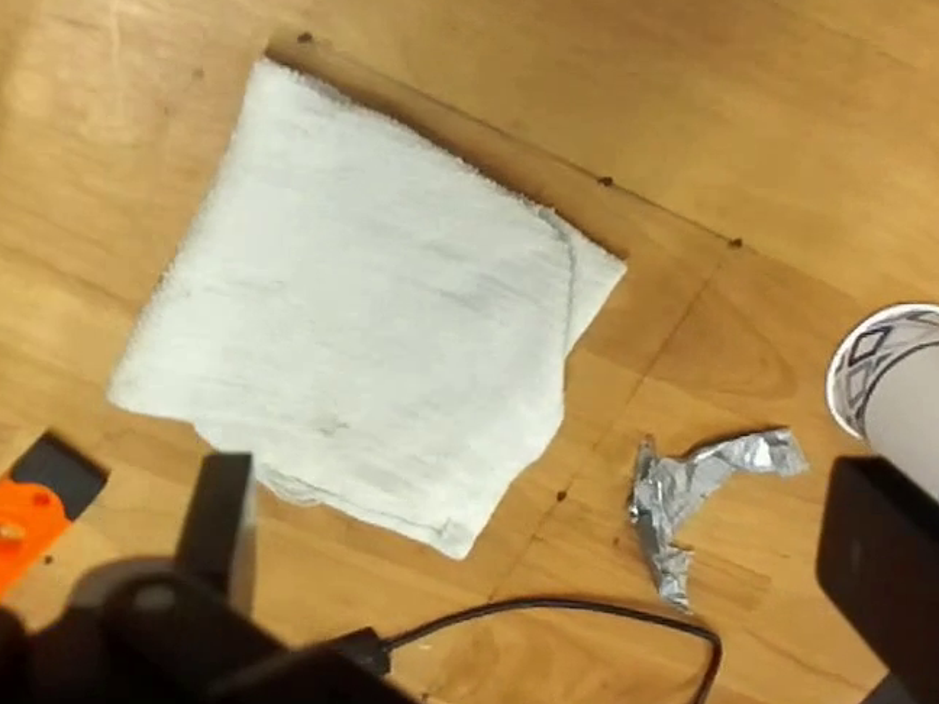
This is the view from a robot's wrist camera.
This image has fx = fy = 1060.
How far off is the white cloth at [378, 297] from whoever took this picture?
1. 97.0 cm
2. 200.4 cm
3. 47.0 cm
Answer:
3.
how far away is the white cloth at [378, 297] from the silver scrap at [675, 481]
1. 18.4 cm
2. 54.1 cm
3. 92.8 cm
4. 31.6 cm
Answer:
1.
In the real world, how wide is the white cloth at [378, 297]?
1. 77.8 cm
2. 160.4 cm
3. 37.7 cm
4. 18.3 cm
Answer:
4.
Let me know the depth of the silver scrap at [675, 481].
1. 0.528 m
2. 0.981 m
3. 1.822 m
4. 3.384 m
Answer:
1.
